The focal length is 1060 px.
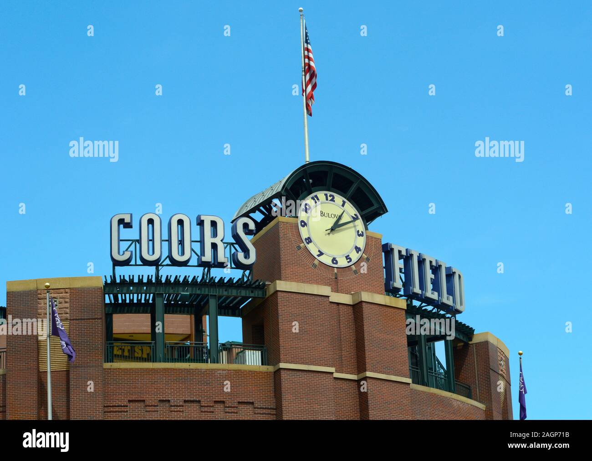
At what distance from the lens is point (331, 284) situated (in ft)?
168

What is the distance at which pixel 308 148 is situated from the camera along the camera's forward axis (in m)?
55.5

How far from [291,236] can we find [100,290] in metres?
9.65

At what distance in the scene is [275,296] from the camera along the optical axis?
160 ft

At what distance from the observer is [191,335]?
6450cm

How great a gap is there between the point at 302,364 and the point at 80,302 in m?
10.2

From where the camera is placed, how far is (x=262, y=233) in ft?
171

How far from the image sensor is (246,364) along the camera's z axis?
158 ft

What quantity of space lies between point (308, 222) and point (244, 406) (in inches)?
385

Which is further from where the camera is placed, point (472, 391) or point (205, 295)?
point (472, 391)

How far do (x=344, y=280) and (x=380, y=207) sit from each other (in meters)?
4.61

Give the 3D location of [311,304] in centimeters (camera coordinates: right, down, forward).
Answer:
(73, 341, 4912)

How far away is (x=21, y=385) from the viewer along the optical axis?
44844 mm

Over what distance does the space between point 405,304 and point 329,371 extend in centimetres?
626

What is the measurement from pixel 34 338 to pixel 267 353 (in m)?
10.4

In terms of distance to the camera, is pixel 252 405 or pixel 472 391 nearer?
pixel 252 405

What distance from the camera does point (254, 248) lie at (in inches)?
1961

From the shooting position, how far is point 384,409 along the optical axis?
4934cm

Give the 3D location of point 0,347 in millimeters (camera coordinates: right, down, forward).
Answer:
(-18430, 7275, 66375)

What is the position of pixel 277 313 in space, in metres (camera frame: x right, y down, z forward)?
(-0.84, 3.76, 48.22)
